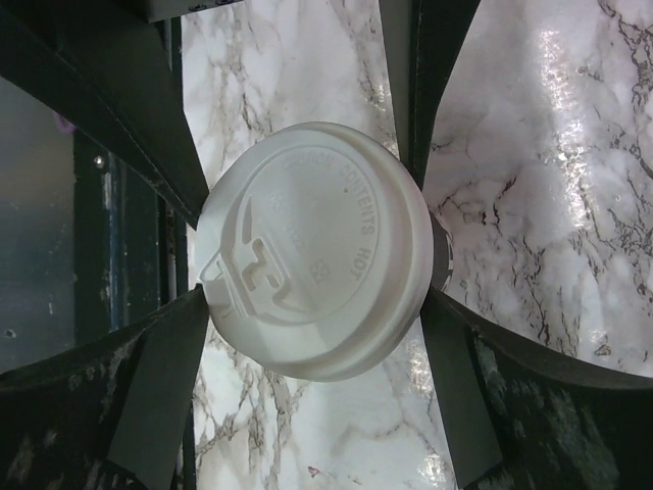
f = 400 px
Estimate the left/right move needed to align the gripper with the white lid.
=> 0.001 m right
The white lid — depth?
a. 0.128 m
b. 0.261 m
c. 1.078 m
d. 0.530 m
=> a
